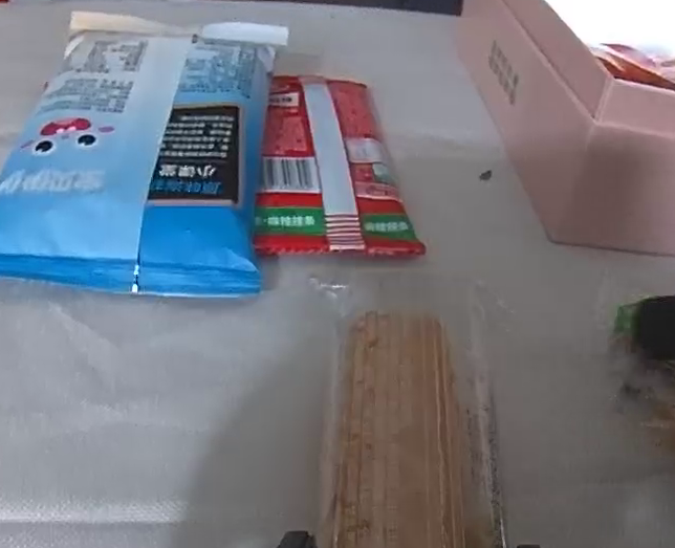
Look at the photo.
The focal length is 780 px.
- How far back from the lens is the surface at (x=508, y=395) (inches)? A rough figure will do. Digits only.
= 8
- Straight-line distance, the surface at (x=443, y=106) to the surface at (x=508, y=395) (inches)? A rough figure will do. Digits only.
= 7
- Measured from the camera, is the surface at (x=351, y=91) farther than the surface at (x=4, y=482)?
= Yes
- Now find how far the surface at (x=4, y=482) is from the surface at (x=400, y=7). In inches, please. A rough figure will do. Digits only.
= 81
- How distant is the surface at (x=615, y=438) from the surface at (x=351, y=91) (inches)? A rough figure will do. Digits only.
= 8
